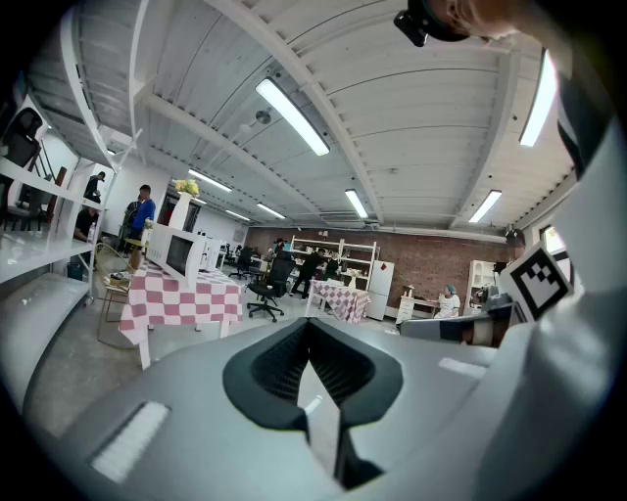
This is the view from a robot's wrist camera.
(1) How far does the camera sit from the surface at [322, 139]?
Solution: About 1.63 m.
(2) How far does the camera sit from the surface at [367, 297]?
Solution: About 2.30 m.
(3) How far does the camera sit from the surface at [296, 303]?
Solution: About 3.49 m.
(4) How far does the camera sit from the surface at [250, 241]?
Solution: About 5.84 m.
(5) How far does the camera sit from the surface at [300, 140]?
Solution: About 2.09 m.
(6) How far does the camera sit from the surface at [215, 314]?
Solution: About 0.76 m.
